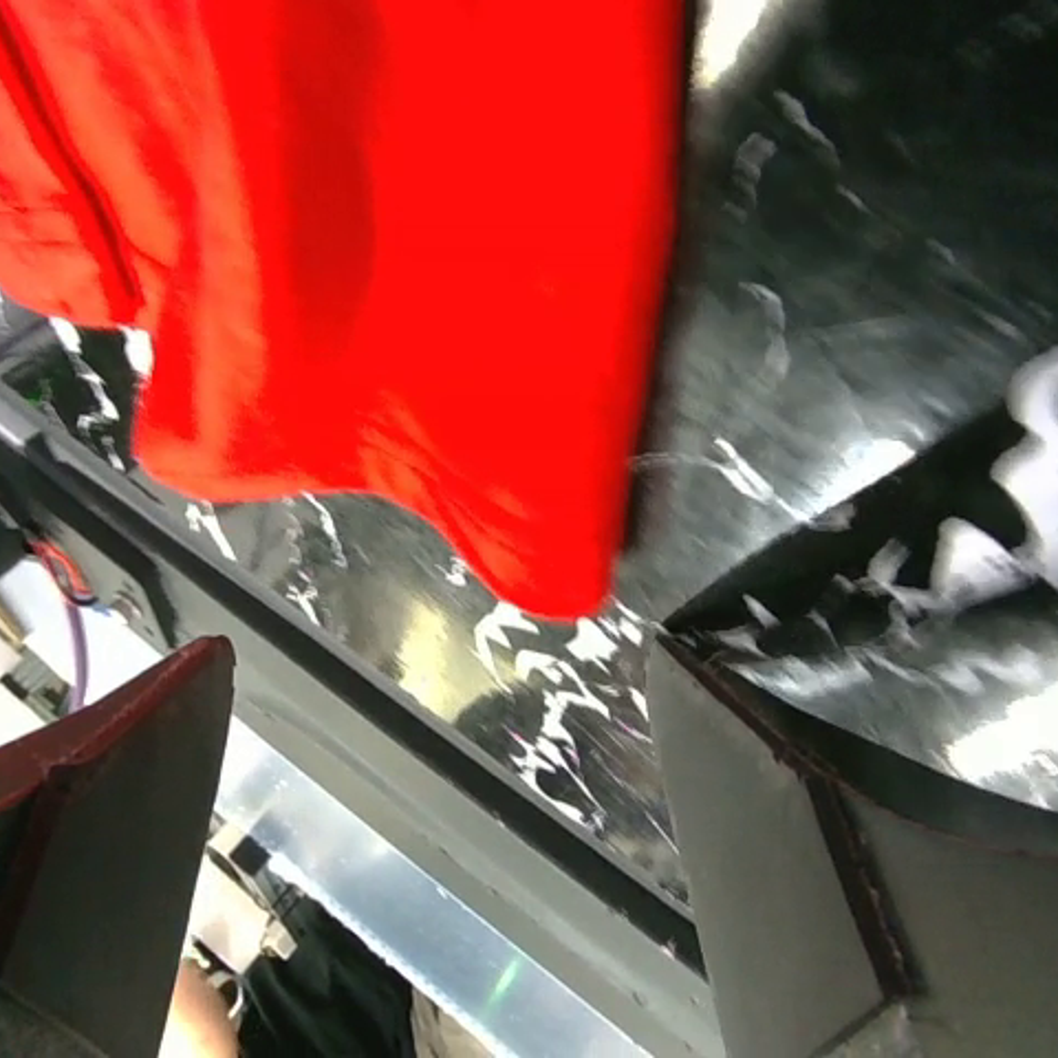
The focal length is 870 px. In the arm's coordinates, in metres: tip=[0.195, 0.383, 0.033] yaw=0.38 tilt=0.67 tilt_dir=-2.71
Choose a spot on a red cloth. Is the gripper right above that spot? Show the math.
Red cloth: pixel (382, 219)
Spot straight below the gripper: (514, 565)
Offset right in the image ≈ -0.017 m
Offset up in the image ≈ 0.070 m
Image right, in the arm's axes = (cos(yaw), sin(yaw)) = (cos(0.38), sin(0.38)) = (0.929, 0.371)
Image up, in the arm's axes = (-sin(yaw), cos(yaw)) = (-0.371, 0.929)
Move = offset right * image right + offset up * image up = -0.017 * (0.929, 0.371) + 0.070 * (-0.371, 0.929) = (-0.042, 0.059) m
New position = tip + move = (0.195, 0.383) + (-0.042, 0.059) = (0.153, 0.442) m
Distance to move = sqrt((-0.042)^2 + 0.059^2) = 0.072 m
Lined up (within 0.02 m)? 0.072 >= 0.02, so no
